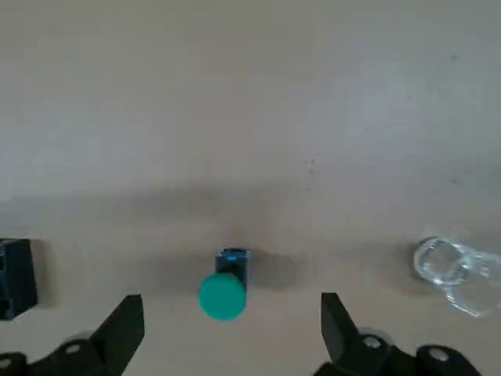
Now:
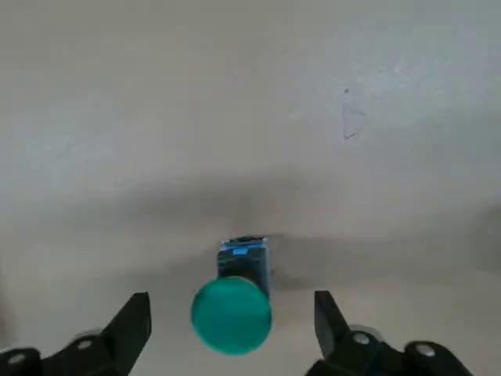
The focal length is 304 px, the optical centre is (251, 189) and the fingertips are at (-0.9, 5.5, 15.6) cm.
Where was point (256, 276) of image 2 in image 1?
[241, 276]
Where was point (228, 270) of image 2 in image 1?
[222, 268]
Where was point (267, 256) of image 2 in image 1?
[248, 263]
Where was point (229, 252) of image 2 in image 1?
[224, 258]
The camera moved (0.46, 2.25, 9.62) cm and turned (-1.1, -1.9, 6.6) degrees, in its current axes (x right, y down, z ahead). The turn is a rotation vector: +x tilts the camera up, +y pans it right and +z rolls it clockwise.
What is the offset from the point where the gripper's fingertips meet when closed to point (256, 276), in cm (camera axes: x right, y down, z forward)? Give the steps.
In image 1: (241, 276)
Lens distortion: small
Corrected for the turn = (241, 276) rotated by (1.1, 1.9, -6.6) degrees = (261, 270)
Parallax in y = 270 − 276 = -6 px, too small to triangulate
Depth by eye ≈ 15.8 cm
Right of the camera = (x − centre x) × depth ÷ focal length = (256 − 251) × 15.8 ÷ 304 = 0.3 cm
Down from the camera = (y − centre y) × depth ÷ focal length = (276 − 189) × 15.8 ÷ 304 = 4.5 cm
From the fingertips = (right, down, depth) − fingertips = (0.3, 4.5, 15.8) − (-0.9, 5.5, 15.6) = (1.2, -1.0, 0.2) cm
Would closing now pinch that exact spot? yes
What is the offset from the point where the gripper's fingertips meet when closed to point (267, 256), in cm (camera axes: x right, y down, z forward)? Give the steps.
In image 1: (248, 263)
Lens distortion: small
Corrected for the turn = (248, 263) rotated by (1.1, 1.9, -6.6) degrees = (266, 256)
Parallax in x = 266 − 267 = -1 px, too small to triangulate
Depth by eye ≈ 20.1 cm
Right of the camera = (x − centre x) × depth ÷ focal length = (267 − 251) × 20.1 ÷ 304 = 1.1 cm
Down from the camera = (y − centre y) × depth ÷ focal length = (256 − 189) × 20.1 ÷ 304 = 4.4 cm
From the fingertips = (right, down, depth) − fingertips = (1.1, 4.4, 20.1) − (-0.9, 5.5, 15.6) = (2.0, -1.1, 4.5) cm
Would closing now pinch that exact spot? no
